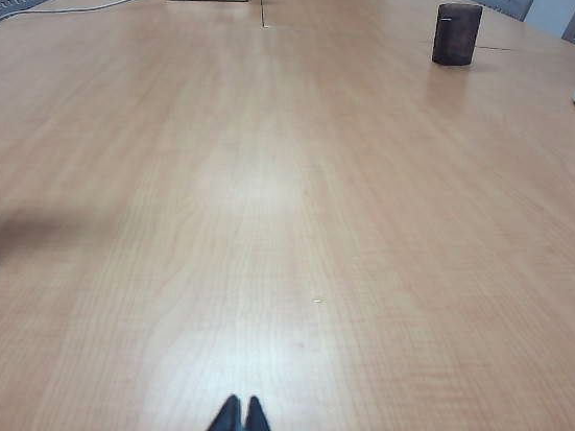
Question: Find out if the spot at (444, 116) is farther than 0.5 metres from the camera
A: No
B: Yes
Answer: B

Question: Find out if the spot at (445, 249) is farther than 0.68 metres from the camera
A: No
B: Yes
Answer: A

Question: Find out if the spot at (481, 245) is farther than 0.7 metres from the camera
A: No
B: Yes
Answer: A

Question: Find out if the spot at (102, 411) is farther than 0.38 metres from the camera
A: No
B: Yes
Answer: A

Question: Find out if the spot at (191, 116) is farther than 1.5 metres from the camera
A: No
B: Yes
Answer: A

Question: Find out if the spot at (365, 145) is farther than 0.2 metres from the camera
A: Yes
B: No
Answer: A

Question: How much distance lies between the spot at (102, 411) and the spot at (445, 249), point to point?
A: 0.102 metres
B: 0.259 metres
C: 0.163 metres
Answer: B

